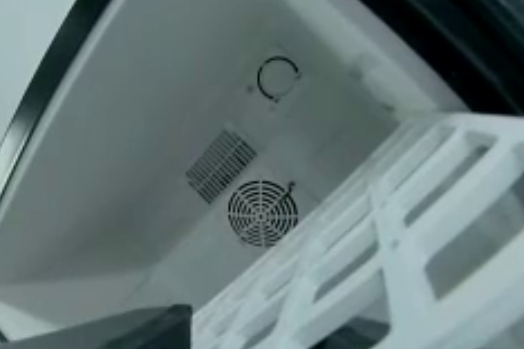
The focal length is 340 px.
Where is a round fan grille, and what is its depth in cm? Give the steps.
Location: (263, 206)
Opposite edges: (229, 213), (296, 213)
Span in pixels = 296 - 229 = 67 px
Physical span ≈ 7.7 cm
Distance from the camera = focal length * physical span / span in pixels = 340 * 7.7 / 67 = 39.1 cm
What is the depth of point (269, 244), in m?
0.38
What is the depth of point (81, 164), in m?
0.25
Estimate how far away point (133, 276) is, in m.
0.41
